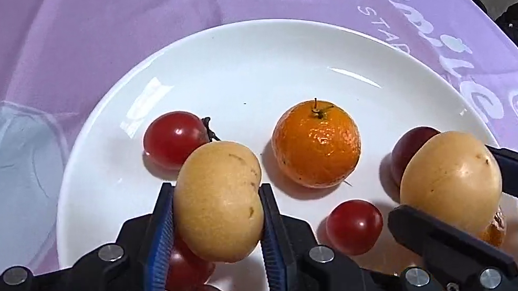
**what move in the camera's directions, left/right, up/down and forward/back, gets the white plate at <268, 58> to where the small yellow fruit at <218, 201> is? Report lengths in mm. Use signs: + is right and up and forward. Return JSON.**
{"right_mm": -35, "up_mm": -65, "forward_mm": -124}

**Is the small yellow fruit at <218, 201> broader than 40 millimetres? Return JSON.**
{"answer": false}

